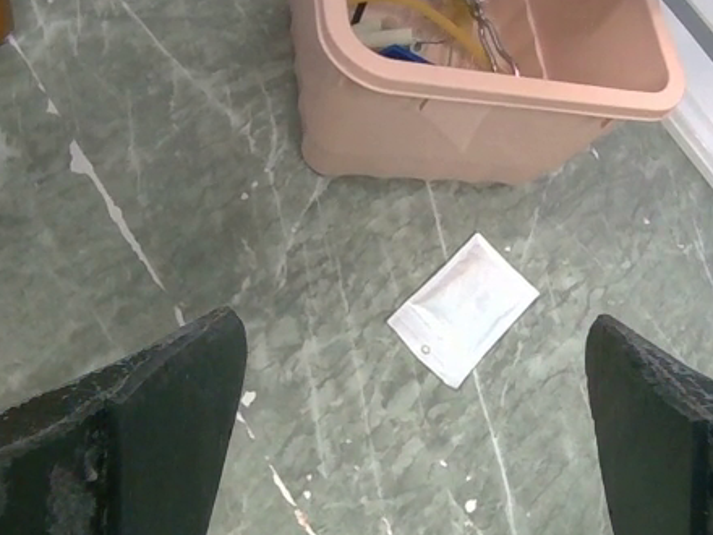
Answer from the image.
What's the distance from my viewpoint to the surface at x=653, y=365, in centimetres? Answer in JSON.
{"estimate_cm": 10.5}
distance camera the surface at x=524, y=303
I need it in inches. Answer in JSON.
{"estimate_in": 18.1}
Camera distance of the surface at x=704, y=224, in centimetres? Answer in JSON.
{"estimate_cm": 54.7}
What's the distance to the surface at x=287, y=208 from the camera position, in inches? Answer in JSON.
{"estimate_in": 17.3}
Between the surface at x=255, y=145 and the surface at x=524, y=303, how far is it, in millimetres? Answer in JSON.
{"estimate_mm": 203}
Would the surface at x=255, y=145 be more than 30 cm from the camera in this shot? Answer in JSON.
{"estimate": true}
